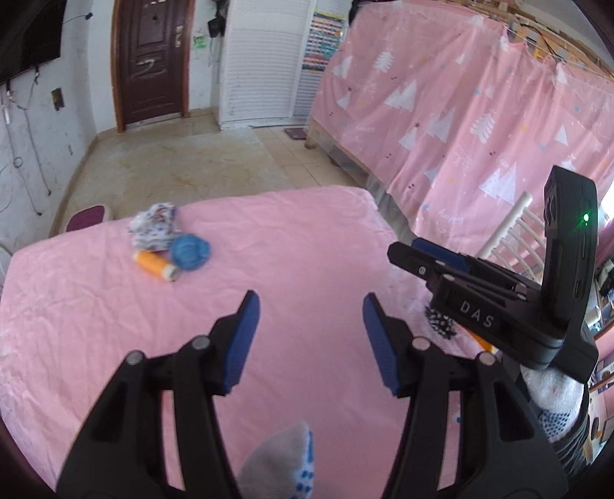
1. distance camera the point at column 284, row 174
About 167 centimetres
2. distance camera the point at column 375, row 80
About 123 centimetres
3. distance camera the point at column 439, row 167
About 103 centimetres
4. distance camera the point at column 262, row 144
About 192 centimetres
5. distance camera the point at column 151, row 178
About 139 centimetres
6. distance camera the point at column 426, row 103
About 103 centimetres
